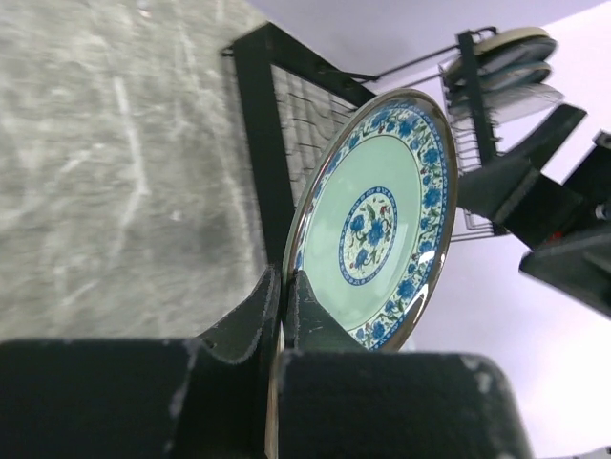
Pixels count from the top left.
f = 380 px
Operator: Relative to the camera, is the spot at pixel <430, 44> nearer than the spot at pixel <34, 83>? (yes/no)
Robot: no
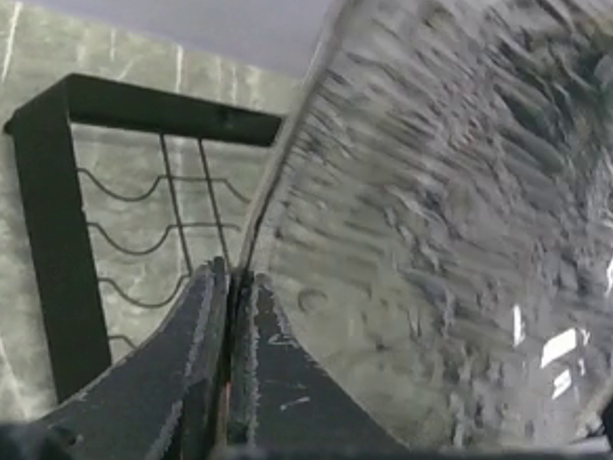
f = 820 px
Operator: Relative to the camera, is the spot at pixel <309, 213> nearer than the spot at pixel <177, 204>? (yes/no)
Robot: yes
